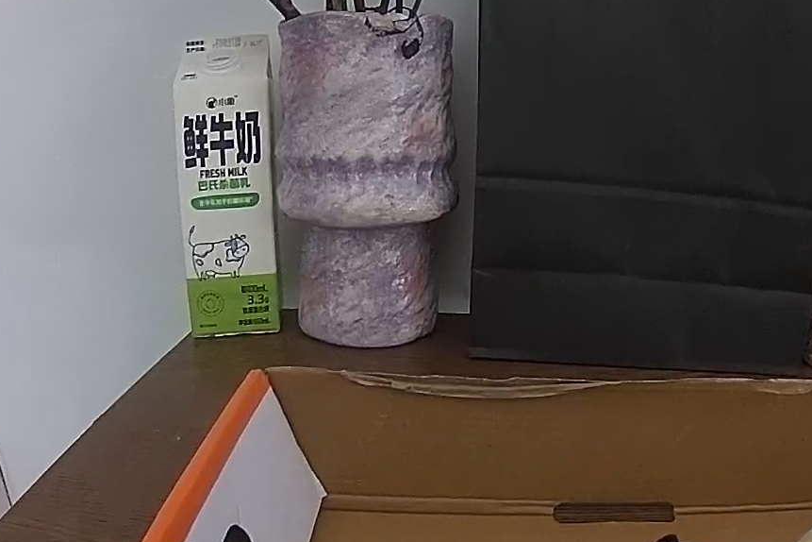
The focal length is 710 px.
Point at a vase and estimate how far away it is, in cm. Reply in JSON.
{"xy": [368, 127], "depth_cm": 44.7}
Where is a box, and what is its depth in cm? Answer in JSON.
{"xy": [221, 93], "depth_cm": 47.3}
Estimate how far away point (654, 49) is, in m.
0.423
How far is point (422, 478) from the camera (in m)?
0.323
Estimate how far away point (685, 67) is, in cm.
42.3
